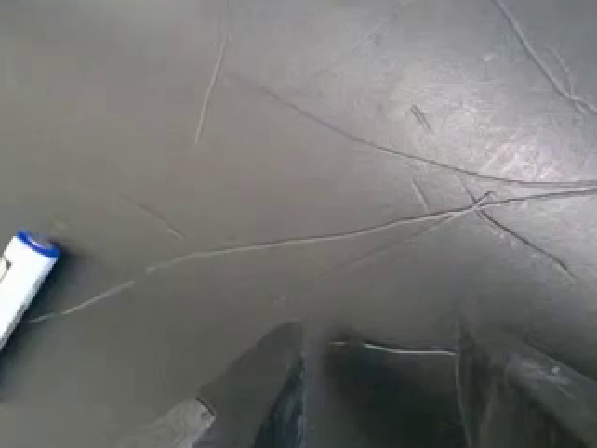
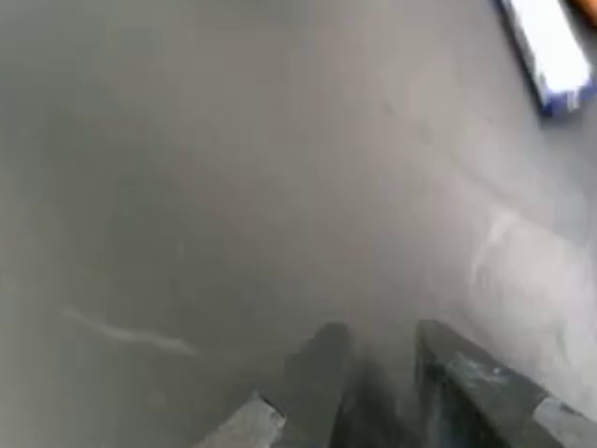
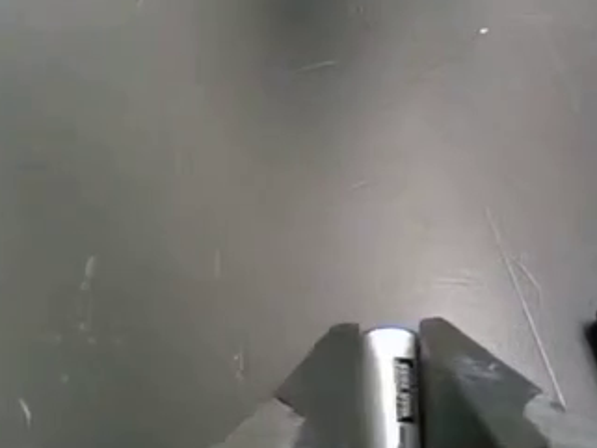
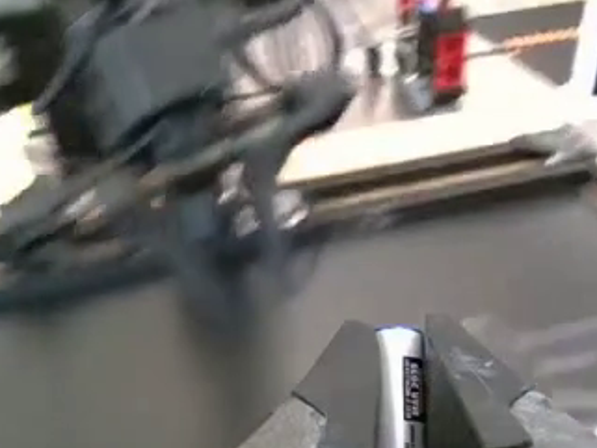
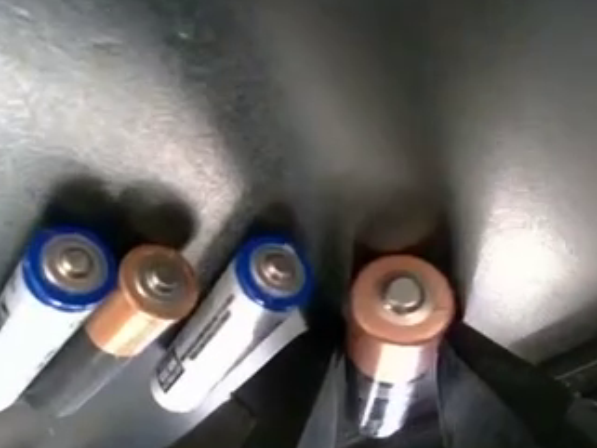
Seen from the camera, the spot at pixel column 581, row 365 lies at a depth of 13 centimetres.
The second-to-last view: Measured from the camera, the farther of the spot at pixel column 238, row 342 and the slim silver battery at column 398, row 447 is the spot at pixel column 238, row 342.
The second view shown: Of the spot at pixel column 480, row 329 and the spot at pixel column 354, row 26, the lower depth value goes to the spot at pixel column 480, row 329.
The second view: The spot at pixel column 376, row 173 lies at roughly 13 centimetres from the camera.
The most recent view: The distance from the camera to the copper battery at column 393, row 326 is 9 centimetres.
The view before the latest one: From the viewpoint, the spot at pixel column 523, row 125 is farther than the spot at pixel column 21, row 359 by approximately 21 centimetres.
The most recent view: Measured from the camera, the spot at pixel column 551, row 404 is 7 centimetres away.
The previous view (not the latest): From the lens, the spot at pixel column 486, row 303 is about 45 centimetres away.
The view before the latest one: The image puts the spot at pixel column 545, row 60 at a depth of 286 centimetres.
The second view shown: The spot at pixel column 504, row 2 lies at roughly 13 centimetres from the camera.
